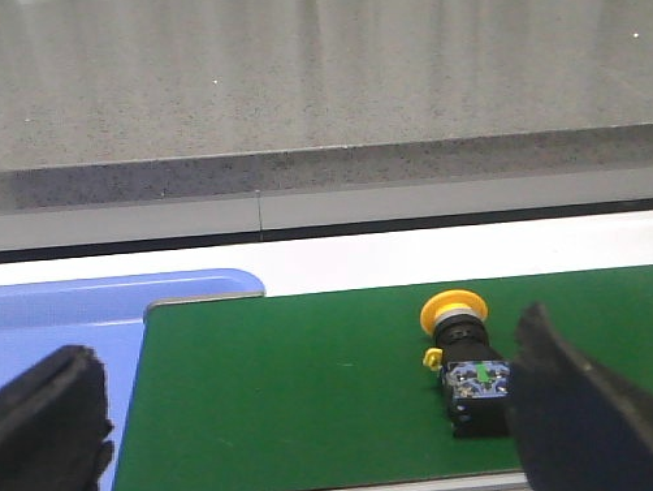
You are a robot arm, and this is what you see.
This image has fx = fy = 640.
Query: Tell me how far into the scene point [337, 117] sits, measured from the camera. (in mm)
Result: 602 mm
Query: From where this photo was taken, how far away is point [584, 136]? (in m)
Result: 0.571 m
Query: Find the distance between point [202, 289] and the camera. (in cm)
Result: 50.3 cm
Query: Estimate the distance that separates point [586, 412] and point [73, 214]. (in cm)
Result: 54.5 cm
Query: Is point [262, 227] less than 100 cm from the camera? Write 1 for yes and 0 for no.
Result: 1
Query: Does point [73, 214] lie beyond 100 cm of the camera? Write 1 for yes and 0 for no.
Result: 0
